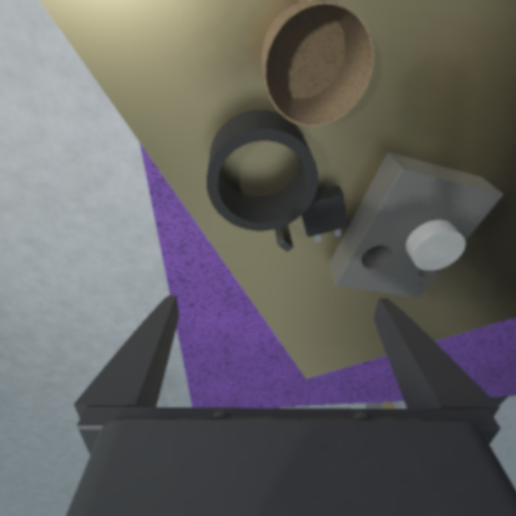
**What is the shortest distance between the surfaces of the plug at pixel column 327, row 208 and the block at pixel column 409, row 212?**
approx. 1 centimeter

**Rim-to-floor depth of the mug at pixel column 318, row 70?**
approx. 6 centimeters

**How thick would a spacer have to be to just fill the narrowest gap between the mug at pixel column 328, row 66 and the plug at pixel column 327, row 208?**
approx. 9 centimeters

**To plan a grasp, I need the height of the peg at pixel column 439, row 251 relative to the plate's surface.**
approx. 2 centimeters

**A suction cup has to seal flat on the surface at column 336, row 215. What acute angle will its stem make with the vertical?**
approx. 1°

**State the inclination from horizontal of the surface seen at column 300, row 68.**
approx. 0°

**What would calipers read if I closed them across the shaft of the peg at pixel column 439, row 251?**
approx. 5 centimeters

